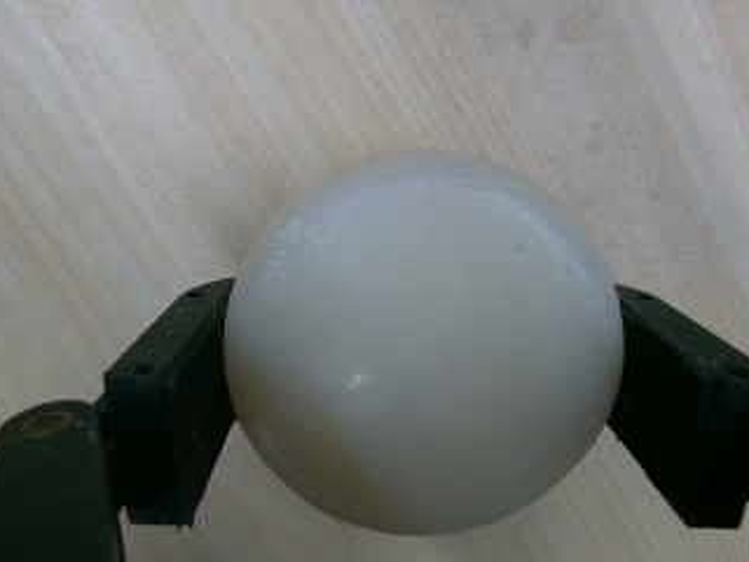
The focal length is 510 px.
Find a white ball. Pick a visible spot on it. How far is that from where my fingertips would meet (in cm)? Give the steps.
Where the fingertips would meet: at (408, 319), depth ~ 11.2 cm
White ball: at (422, 324), depth ~ 7.4 cm
Ahead = object depth - fingertip depth = 7.4 - 11.2 = -3.8 cm
Right of the fingertips ~ -0.1 cm
Down from the fingertips ~ -0.2 cm
Straight-line distance = sqrt(ahead**2 + right**2 + down**2) = sqrt((-3.8)**2 + (-0.1)**2 + (-0.2)**2) = 3.8 cm
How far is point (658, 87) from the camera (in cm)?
11.6
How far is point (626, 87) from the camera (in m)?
0.116
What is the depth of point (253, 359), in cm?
8.0
